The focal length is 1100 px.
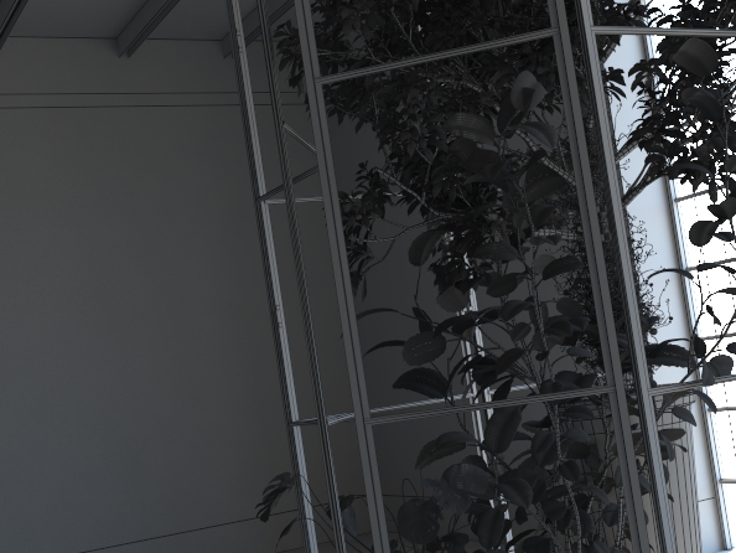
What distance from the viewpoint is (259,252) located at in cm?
926

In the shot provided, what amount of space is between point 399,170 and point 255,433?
496 cm

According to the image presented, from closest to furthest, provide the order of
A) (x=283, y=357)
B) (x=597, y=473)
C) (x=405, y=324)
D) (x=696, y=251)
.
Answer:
1. (x=597, y=473)
2. (x=283, y=357)
3. (x=696, y=251)
4. (x=405, y=324)

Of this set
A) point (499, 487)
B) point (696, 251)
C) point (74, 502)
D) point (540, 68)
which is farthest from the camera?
point (74, 502)

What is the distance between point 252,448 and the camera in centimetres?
895

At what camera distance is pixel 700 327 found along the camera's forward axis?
6645 mm

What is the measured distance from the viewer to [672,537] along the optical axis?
3310mm

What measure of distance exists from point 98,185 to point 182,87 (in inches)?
45.0

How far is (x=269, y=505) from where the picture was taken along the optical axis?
13.3 feet

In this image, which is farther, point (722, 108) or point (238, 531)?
point (238, 531)

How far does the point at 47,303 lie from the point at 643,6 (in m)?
5.49

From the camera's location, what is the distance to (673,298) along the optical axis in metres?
6.67

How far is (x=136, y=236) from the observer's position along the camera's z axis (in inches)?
345

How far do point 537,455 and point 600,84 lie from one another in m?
1.38

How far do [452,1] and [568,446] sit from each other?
5.62 ft

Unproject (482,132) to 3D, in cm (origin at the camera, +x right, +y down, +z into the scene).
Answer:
(33, -42, 325)

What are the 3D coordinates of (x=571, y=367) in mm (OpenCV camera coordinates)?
(1299, 586, 7092)

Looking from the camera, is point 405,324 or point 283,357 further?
point 405,324

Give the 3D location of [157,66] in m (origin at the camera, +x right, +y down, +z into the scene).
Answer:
(-1.73, -1.72, 9.08)

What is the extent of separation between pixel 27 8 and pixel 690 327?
16.8 ft

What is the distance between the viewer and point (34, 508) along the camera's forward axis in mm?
8004

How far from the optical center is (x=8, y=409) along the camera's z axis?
26.4ft

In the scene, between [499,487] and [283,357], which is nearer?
[499,487]
